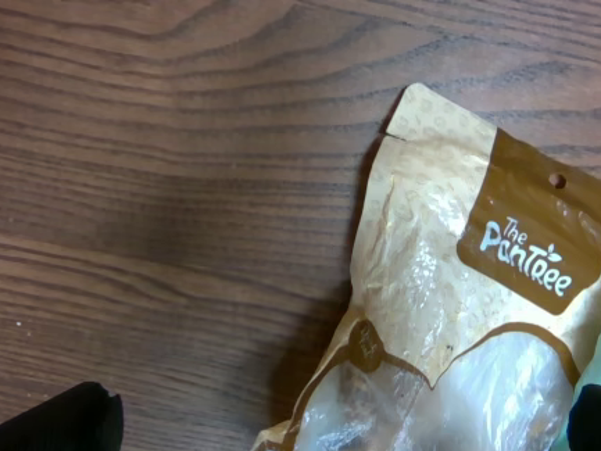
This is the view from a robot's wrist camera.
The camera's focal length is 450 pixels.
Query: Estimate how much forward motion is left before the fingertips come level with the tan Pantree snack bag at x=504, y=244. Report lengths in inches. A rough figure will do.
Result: 4 inches.
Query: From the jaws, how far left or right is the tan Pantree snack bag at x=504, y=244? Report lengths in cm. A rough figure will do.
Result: Right: 7 centimeters.
